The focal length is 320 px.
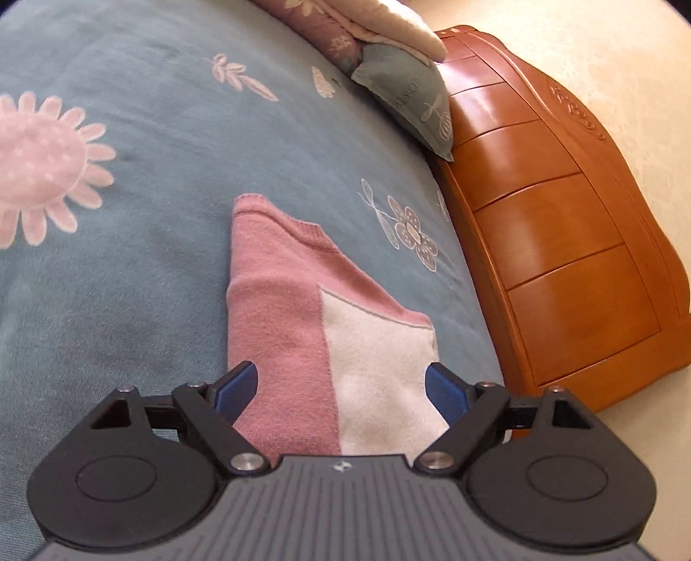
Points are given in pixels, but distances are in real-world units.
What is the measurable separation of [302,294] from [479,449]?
0.552ft

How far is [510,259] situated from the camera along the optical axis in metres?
0.78

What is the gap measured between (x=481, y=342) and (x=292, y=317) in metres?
0.56

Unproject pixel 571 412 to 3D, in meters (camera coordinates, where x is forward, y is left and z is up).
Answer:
(0.073, -0.068, -0.036)

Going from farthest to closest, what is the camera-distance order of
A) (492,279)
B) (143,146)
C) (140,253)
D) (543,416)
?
1. (492,279)
2. (143,146)
3. (140,253)
4. (543,416)

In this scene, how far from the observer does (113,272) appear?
0.15m

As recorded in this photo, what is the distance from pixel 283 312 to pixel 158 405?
12.3cm

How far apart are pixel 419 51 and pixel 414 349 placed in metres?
0.93

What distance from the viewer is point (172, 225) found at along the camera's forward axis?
203mm

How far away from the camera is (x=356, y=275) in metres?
0.30

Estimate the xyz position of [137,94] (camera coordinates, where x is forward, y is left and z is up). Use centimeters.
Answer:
(21.2, 19.0, 18.3)

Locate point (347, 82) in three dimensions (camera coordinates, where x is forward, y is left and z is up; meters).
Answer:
(0.743, -0.016, 0.569)

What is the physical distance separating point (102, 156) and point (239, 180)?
13.4 centimetres

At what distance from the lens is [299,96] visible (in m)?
0.46

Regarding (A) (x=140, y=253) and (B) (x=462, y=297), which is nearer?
(A) (x=140, y=253)

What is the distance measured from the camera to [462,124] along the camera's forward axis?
38.06 inches

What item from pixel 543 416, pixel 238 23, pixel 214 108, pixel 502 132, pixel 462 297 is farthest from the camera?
pixel 502 132

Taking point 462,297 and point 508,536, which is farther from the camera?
point 462,297

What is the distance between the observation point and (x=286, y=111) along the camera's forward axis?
0.41 meters

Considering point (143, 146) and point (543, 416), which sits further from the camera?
point (143, 146)

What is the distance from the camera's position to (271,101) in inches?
15.05

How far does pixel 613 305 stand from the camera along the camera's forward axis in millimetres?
589

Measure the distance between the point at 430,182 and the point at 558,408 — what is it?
2.984ft
